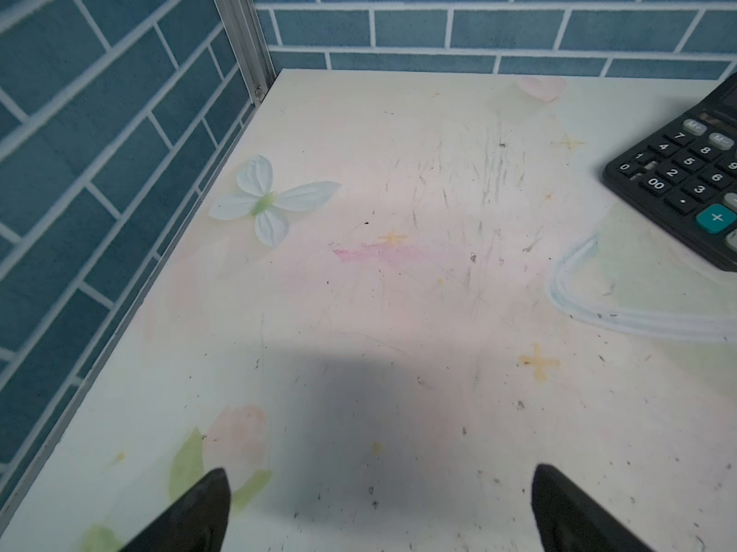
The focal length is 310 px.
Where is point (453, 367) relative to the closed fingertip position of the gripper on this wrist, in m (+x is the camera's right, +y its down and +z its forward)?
(0.051, -0.003, 0.102)

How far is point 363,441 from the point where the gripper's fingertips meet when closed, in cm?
9.0

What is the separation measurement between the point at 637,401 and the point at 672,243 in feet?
0.40

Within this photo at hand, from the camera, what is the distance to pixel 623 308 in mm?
200

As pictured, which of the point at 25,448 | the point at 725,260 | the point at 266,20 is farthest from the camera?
the point at 266,20

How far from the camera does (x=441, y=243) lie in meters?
0.24

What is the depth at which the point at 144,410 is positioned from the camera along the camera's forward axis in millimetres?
197

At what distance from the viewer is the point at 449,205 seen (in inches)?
10.37

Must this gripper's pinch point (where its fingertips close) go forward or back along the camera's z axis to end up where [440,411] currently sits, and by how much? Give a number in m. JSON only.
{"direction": "forward", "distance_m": 0.089}

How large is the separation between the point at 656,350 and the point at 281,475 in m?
0.24

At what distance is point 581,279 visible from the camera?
21.4cm

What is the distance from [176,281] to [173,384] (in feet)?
0.26

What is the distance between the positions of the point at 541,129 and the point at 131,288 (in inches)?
16.98

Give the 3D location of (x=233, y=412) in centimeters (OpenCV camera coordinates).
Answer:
(-8.4, 8.0, 19.1)

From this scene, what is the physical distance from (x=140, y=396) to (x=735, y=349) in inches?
14.89

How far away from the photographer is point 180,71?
1.223ft

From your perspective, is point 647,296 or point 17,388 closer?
point 647,296

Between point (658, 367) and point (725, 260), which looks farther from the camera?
point (725, 260)

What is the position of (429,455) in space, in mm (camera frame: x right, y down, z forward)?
(35, 95, 167)

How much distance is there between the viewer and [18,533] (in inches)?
6.59

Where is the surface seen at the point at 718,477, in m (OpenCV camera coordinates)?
(0.184, 0.098, 0.147)

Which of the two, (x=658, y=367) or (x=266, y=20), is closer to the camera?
(x=658, y=367)

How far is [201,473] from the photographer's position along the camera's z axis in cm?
17.4

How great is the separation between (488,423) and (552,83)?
1.162ft

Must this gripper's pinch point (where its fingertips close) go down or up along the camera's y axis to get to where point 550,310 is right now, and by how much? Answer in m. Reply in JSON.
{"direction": "up", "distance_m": 0.035}

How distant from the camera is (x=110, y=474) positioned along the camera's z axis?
179 mm

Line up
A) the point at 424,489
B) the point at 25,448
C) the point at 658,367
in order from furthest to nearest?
1. the point at 25,448
2. the point at 658,367
3. the point at 424,489
